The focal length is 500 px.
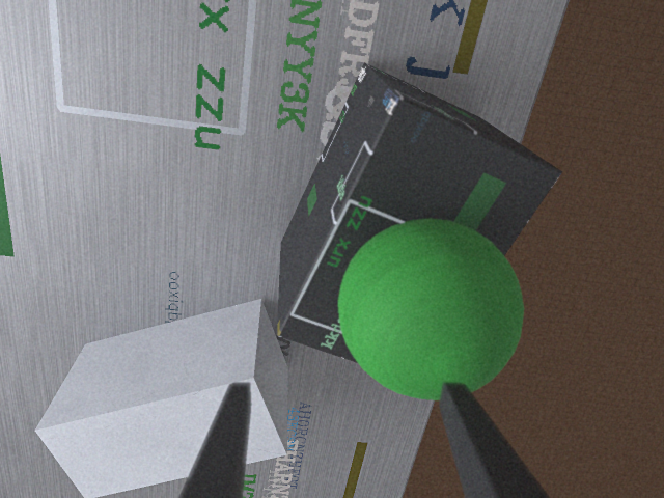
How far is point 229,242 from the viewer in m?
0.273

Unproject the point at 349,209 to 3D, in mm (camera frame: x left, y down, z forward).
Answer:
(-6, -14, 177)

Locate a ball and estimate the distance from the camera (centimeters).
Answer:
[431, 308], 13.5 centimeters

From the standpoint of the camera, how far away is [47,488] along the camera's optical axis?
1.150 ft

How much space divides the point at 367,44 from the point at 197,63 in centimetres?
7.9

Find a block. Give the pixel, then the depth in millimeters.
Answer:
[165, 399], 234 millimeters

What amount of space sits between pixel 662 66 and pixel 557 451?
115.5 centimetres

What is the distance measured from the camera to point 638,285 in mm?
1366

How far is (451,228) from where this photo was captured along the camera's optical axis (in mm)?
151

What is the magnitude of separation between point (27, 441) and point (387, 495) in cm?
25.6

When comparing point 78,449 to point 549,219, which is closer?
point 78,449

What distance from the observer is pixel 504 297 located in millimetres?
141

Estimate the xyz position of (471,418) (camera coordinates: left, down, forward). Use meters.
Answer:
(-0.025, 0.031, 0.093)

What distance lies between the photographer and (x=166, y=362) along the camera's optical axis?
0.259 meters

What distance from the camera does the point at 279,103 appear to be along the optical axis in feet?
0.794

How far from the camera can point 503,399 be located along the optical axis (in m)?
1.521

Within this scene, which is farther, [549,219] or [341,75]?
[549,219]

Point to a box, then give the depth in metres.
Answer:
(393, 184), 0.174 metres

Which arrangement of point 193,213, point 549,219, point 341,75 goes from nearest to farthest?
1. point 341,75
2. point 193,213
3. point 549,219

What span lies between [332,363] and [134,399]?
123 mm
